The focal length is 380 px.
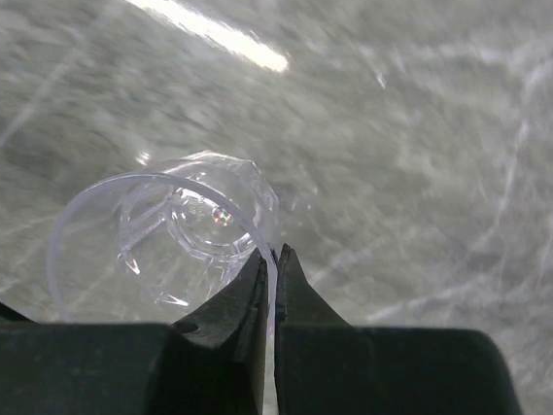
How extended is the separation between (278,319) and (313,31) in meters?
0.21

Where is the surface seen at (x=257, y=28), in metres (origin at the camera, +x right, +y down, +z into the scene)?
(-0.012, -0.114, 0.244)

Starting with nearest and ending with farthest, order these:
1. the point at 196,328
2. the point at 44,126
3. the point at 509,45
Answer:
the point at 196,328 → the point at 509,45 → the point at 44,126

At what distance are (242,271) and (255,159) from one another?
0.497 feet

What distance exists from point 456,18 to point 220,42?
0.15m

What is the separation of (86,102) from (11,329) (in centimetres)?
27.7

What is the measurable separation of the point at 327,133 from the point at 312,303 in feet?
0.57

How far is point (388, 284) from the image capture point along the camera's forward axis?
25.3cm

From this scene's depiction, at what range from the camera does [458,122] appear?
0.755 feet

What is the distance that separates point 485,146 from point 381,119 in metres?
0.07

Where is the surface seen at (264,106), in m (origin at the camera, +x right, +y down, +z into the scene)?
(-0.007, -0.066, 0.251)

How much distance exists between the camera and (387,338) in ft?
0.11

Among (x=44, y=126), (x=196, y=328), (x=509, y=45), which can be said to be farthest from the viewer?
(x=44, y=126)

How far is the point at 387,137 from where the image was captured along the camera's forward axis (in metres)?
0.24

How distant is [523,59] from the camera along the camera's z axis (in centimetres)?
21.9

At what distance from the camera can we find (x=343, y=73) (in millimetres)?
238

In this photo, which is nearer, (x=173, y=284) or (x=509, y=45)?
(x=509, y=45)

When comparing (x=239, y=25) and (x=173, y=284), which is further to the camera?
(x=173, y=284)

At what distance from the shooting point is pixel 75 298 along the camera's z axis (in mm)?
301

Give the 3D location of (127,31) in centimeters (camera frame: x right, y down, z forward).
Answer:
(-10.1, -11.9, 26.0)

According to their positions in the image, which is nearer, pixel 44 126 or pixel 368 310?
pixel 368 310

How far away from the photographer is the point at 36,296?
30.7 cm

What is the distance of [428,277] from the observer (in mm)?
247
